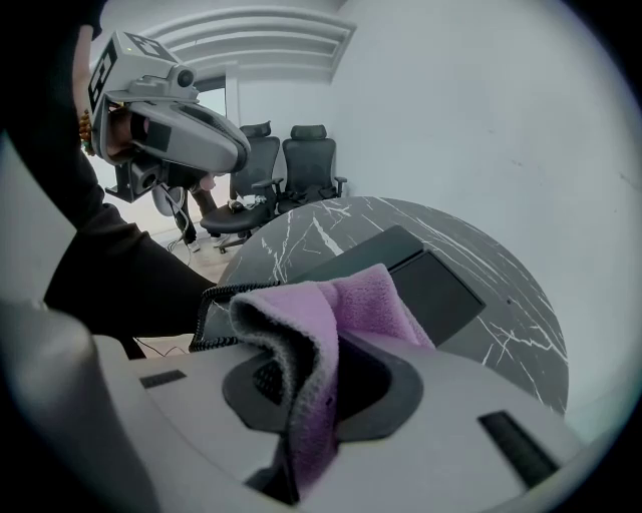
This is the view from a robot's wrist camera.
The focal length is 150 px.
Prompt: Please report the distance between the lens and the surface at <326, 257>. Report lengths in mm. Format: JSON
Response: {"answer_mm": 274}

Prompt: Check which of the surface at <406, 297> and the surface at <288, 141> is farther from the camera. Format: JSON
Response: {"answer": "surface at <288, 141>"}

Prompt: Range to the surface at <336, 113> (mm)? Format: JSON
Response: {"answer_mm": 1188}

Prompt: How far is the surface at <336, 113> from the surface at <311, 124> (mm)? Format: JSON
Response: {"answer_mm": 276}

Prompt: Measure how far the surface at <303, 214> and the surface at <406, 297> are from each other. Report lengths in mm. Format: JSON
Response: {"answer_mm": 360}

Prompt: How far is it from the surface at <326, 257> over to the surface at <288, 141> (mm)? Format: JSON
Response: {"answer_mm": 1510}

